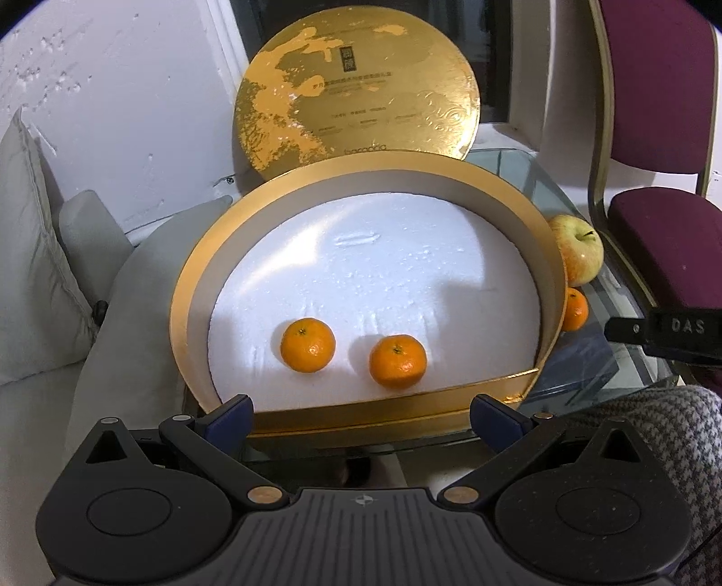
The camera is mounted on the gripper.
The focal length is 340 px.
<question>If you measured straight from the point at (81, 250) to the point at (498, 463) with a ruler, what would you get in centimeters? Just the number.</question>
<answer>68.3</answer>
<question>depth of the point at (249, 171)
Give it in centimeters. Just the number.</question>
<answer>51.7</answer>
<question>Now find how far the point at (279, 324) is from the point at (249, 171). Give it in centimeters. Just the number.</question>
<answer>34.0</answer>
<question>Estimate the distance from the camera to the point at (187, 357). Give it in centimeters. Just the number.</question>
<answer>27.0</answer>
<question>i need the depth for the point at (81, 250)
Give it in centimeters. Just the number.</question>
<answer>43.9</answer>
